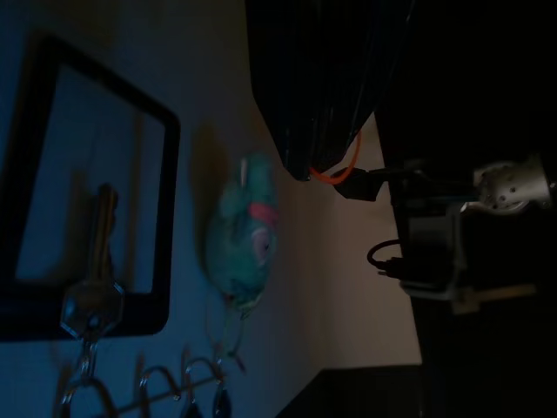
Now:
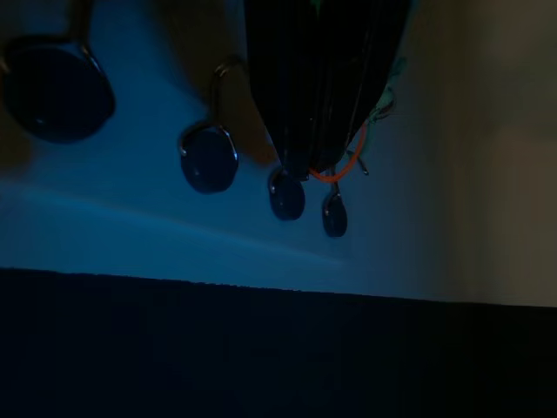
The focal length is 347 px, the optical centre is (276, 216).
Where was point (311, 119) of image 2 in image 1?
on the gripper
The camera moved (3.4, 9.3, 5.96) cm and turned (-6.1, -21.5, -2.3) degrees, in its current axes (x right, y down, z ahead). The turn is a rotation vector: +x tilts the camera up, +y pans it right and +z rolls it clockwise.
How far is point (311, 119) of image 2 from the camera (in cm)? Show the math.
In image 1: it moves with the camera, so can't triangulate
Depth ~ 7.7 cm
